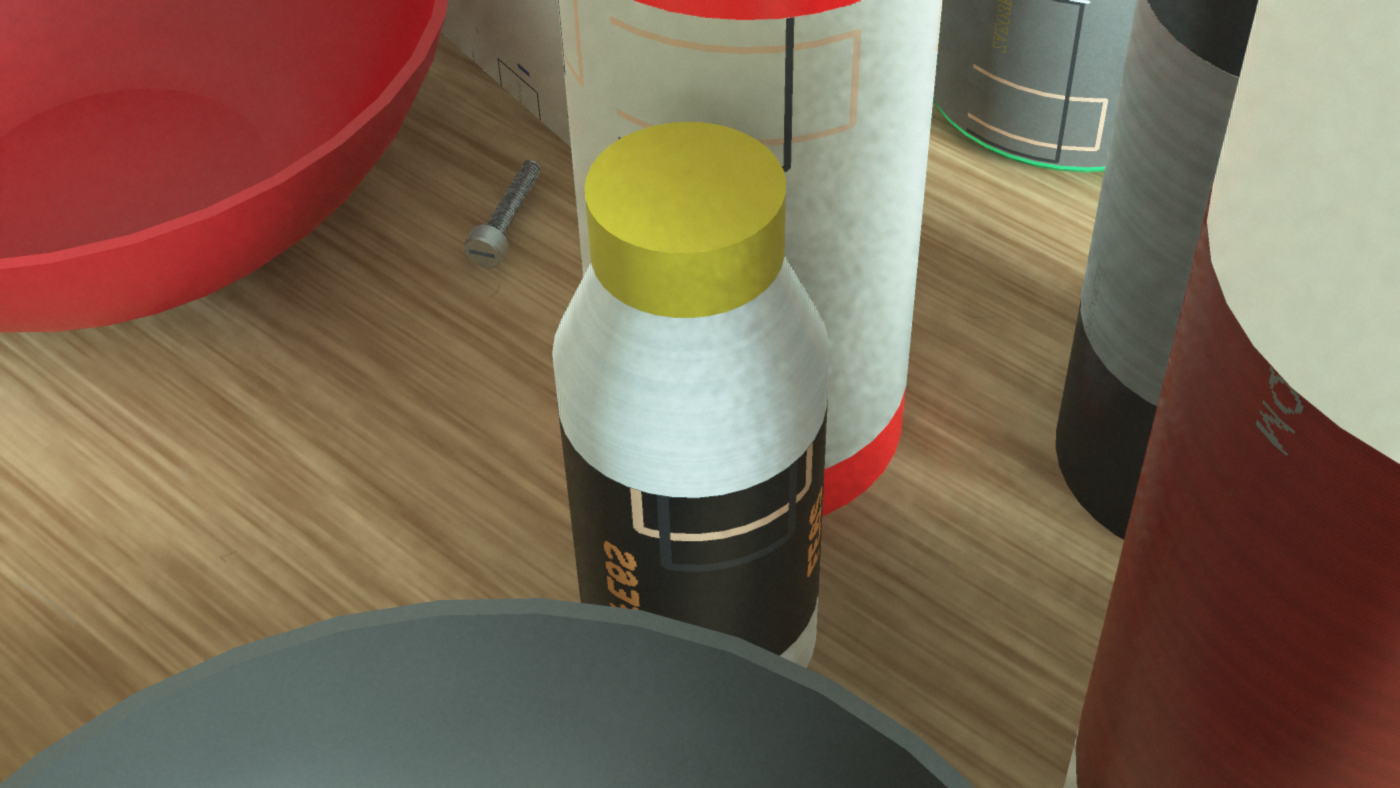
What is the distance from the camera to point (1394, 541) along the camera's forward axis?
182 millimetres

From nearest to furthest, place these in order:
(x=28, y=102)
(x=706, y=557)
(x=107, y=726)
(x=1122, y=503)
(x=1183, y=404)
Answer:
(x=1183, y=404), (x=107, y=726), (x=706, y=557), (x=1122, y=503), (x=28, y=102)

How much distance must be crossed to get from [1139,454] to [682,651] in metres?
0.11

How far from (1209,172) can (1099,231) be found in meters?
0.04

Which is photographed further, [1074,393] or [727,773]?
[1074,393]

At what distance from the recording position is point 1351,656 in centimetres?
19.7

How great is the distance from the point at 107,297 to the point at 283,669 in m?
0.12

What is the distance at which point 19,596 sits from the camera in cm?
35.5

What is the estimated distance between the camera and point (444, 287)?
41.4cm

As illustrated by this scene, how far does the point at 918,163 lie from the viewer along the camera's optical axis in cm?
31.7

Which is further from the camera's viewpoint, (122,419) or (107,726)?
(122,419)

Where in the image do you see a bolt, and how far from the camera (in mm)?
[492, 235], 413 mm

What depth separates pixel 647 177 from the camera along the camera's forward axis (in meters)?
0.27

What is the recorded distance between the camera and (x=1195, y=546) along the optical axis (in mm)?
212

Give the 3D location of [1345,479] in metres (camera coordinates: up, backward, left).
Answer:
(-0.009, -0.182, -0.066)

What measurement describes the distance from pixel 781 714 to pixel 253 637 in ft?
0.41

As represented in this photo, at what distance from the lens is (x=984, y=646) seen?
13.48 inches

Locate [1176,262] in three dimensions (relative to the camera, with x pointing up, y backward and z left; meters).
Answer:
(0.023, -0.306, -0.082)
